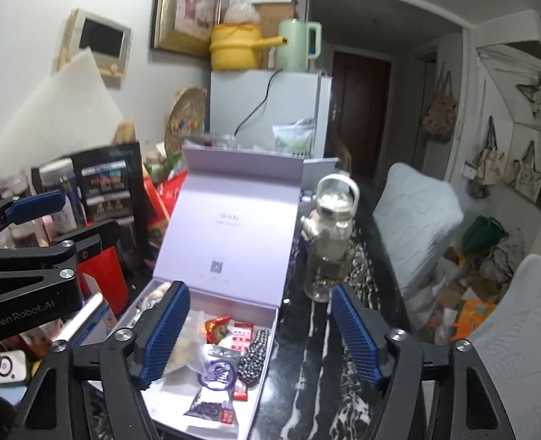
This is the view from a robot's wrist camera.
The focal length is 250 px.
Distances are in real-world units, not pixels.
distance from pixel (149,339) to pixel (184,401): 0.280 m
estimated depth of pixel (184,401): 0.250 m
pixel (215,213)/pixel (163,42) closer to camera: pixel (215,213)
